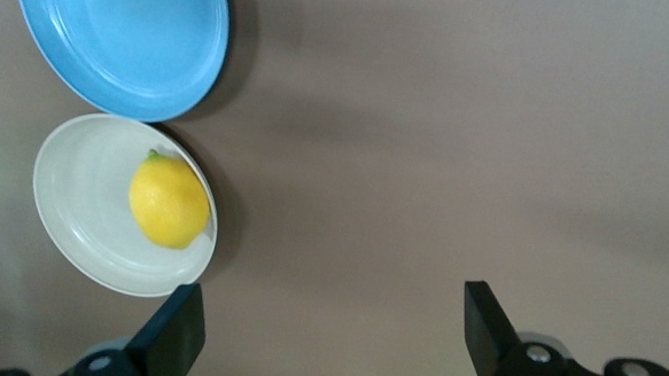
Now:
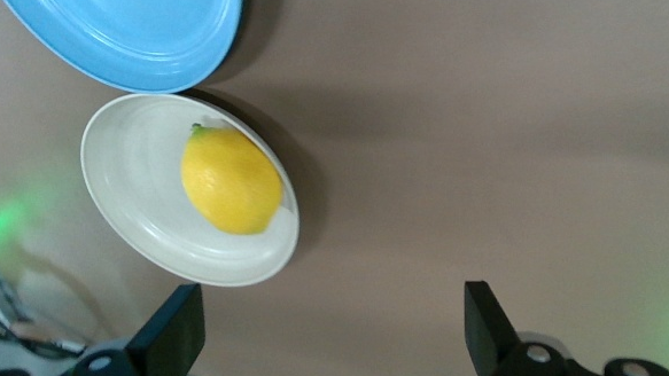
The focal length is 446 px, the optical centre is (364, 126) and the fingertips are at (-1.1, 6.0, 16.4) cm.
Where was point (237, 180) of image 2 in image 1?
[176, 201]
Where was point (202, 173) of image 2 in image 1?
[149, 189]
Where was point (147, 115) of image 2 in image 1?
[110, 132]
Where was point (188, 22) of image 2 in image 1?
[173, 71]
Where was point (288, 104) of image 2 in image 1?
[233, 152]
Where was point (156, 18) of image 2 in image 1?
[147, 62]
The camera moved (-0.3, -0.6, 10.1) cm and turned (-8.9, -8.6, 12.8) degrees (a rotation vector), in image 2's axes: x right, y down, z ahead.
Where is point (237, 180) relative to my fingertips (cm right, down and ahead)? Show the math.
In image 1: (176, 201)
Lens distortion: small
Without the rotation = (176, 201) rotated by (8.9, 8.6, -12.8) degrees = (265, 159)
Parallax in x = 265 − 237 = 28 px
Pixels from centre = 265 − 364 = -99 px
Depth = (focal length × move right − pixels from centre × move ahead) ÷ parallax = (446 × (-0.3) − (-99) × 10.1) ÷ 28 = (-133.8 − (-999.9)) ÷ 28 = 866.1 ÷ 28 = 30.9 cm
Right of the camera = (x − centre x) × depth ÷ focal length = (237 − 364) × 30.9 ÷ 446 = -8.8 cm
Down from the camera = (y − centre y) × depth ÷ focal length = (180 − 126) × 30.9 ÷ 446 = 3.7 cm
From the fingertips = (right, down, depth) − fingertips = (-8.8, 3.7, 30.9) − (-1.1, 6.0, 16.4) = (-7.7, -2.3, 14.5) cm
Between the fingers? no
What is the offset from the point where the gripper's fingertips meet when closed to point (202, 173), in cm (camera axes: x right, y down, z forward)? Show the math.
In image 1: (149, 189)
Lens distortion: small
Without the rotation = (149, 189) rotated by (8.9, 8.6, -12.8) degrees = (239, 154)
Parallax in x = 239 − 202 = 37 px
Pixels from centre = 239 − 364 = -125 px
Depth = (focal length × move right − pixels from centre × move ahead) ÷ parallax = (446 × (-0.3) − (-125) × 10.1) ÷ 37 = (-133.8 − (-1262.5)) ÷ 37 = 1128.7 ÷ 37 = 30.5 cm
Right of the camera = (x − centre x) × depth ÷ focal length = (202 − 364) × 30.5 ÷ 446 = -11.1 cm
Down from the camera = (y − centre y) × depth ÷ focal length = (173 − 126) × 30.5 ÷ 446 = 3.2 cm
From the fingertips = (right, down, depth) − fingertips = (-11.1, 3.2, 30.5) − (-1.1, 6.0, 16.4) = (-10.0, -2.8, 14.1) cm
Between the fingers? no
